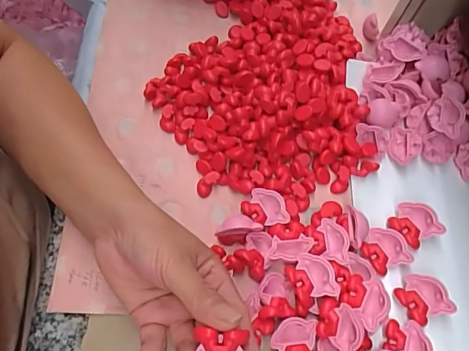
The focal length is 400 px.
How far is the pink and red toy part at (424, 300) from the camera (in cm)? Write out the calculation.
Endpoints: (407, 275), (435, 316)
True size: about 3.9 cm
Size in the image = sqrt((435 - 407)^2 + (316 - 275)^2) = 50 px
Distance = focal length * true size / size in the image = 400 * 3.9 / 50 = 31.2 cm
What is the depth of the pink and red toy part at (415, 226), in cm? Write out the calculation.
Endpoints: (398, 204), (436, 236)
True size: about 4.1 cm
Size in the image = sqrt((436 - 398)^2 + (236 - 204)^2) = 50 px
Distance = focal length * true size / size in the image = 400 * 4.1 / 50 = 32.8 cm
